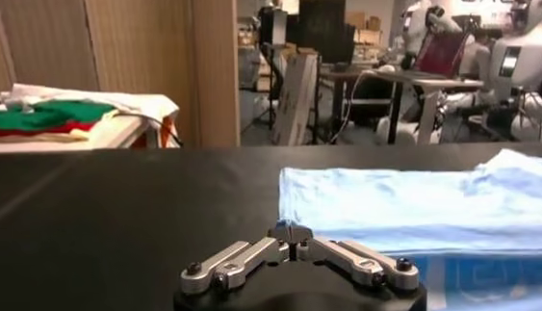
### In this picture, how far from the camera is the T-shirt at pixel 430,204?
Roughly 0.370 metres from the viewpoint.

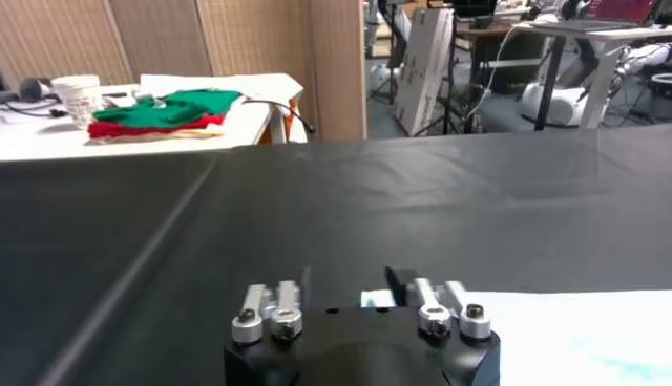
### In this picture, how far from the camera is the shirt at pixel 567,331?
Roughly 0.219 metres from the viewpoint.

